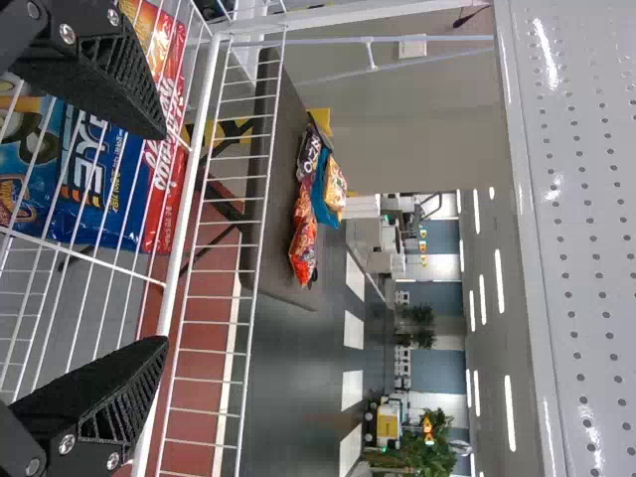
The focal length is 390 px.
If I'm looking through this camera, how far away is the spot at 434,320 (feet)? 31ft.
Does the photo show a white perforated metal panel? Yes.
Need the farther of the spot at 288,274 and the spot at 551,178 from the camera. The spot at 288,274.
